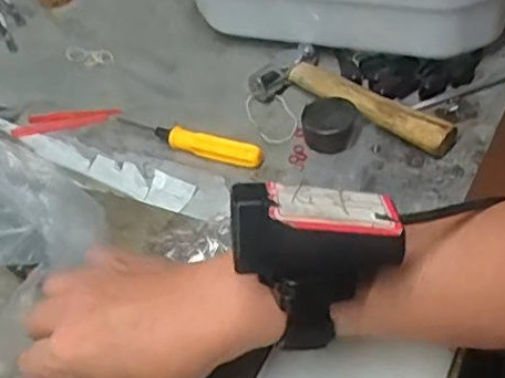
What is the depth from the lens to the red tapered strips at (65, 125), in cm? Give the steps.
Opposite edges: (13, 129), (120, 114)
Real span across the view ≈ 8.3 cm
Span in the image = √((120 − 13)² + (129 − 114)²) = 108 px
Focal length ≈ 670 px
Distance from the camera = focal length × real span ÷ span in the image = 670 × 8.3 ÷ 108 = 51.5 cm
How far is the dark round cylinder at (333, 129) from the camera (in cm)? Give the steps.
Opposite edges: (300, 120), (358, 120)
Real span across the view ≈ 4.1 cm
Span in the image = 358 − 300 = 58 px
Distance from the camera = focal length × real span ÷ span in the image = 670 × 4.1 ÷ 58 = 47.4 cm
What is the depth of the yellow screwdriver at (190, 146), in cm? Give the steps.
Opposite edges: (117, 121), (263, 155)
Real span across the view ≈ 10.9 cm
Span in the image = √((263 − 117)² + (155 − 121)²) = 150 px
Distance from the camera = focal length × real span ÷ span in the image = 670 × 10.9 ÷ 150 = 48.7 cm
